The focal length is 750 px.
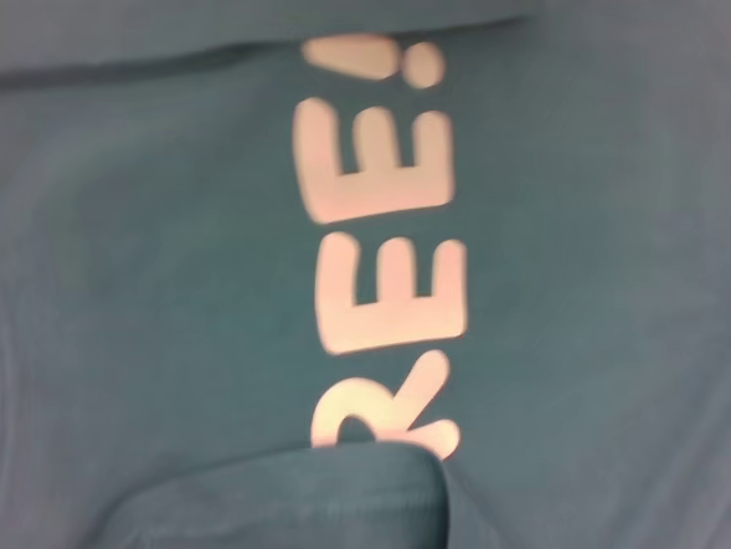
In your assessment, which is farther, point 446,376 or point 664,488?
point 664,488

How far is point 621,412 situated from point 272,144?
161 mm

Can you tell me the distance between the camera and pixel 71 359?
0.604ft

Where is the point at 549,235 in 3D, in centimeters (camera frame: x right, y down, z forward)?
(6.4, -1.4, 26.4)

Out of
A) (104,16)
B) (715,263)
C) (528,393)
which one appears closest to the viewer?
(104,16)

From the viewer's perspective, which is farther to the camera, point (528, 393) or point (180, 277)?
point (528, 393)

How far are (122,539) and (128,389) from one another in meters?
0.04

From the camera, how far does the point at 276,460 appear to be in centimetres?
20.9

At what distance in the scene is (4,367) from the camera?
0.581 feet

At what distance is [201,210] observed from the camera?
20.1 centimetres

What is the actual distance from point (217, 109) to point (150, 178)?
2.6 centimetres

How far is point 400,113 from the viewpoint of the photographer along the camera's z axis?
0.23m

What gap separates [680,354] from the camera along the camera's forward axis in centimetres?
29.3

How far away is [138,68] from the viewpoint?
0.634 feet

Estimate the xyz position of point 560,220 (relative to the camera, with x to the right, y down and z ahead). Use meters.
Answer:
(0.069, -0.019, 0.266)

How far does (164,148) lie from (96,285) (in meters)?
0.04

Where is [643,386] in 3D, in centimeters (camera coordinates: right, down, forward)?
(10.4, 4.2, 28.2)

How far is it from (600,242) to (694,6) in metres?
0.11

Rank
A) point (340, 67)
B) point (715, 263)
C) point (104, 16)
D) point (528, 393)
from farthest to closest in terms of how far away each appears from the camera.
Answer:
point (715, 263)
point (528, 393)
point (340, 67)
point (104, 16)

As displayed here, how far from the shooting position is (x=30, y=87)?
18.1 cm

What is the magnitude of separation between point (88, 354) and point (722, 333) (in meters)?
0.24

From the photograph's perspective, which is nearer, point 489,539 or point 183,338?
point 183,338

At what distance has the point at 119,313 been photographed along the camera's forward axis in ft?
0.62
